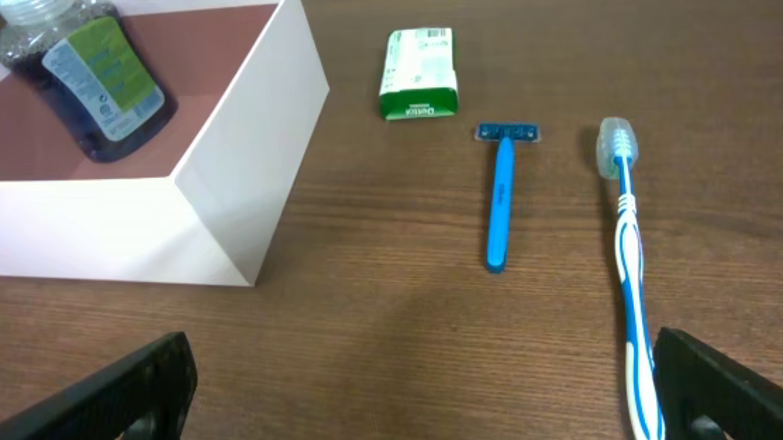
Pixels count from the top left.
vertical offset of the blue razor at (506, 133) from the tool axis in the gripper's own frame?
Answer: 0.9 inches down
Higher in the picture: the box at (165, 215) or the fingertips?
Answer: the box at (165, 215)
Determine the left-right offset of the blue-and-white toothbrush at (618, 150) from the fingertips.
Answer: 4.7 inches to the right
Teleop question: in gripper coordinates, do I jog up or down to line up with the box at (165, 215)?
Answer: down
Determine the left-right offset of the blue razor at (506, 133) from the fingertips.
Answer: 2.4 inches to the right
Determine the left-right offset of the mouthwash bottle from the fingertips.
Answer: 9.1 inches to the left
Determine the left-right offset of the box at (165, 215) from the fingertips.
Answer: 4.6 inches to the left
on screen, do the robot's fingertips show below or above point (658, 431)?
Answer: above
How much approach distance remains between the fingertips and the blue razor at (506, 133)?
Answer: 9.0 inches
